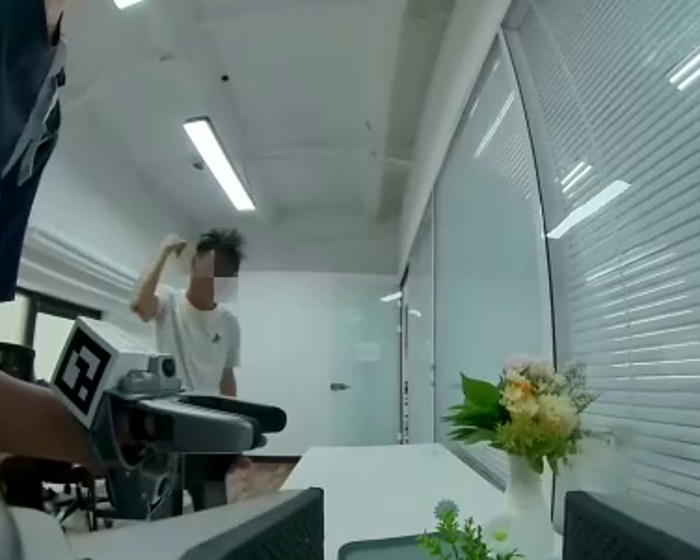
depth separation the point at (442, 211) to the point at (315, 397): 5 feet
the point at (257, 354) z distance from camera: 11 feet
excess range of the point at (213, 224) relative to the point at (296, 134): 4 feet
